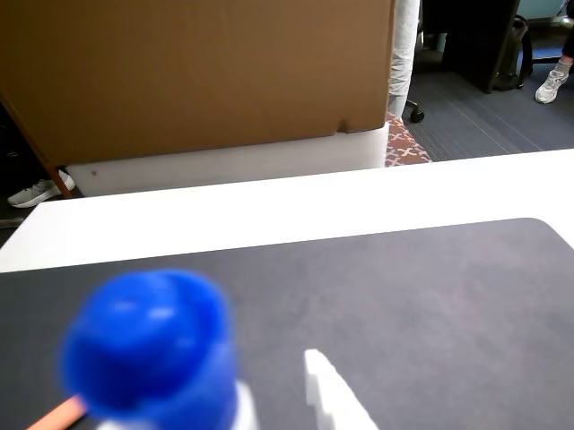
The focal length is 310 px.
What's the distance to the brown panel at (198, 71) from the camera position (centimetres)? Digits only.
30.8
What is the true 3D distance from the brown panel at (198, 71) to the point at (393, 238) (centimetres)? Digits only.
24.6
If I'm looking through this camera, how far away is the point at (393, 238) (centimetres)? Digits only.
20.0
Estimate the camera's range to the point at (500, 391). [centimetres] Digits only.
13.0
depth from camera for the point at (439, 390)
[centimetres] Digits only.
13.4
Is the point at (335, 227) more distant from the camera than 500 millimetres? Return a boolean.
false
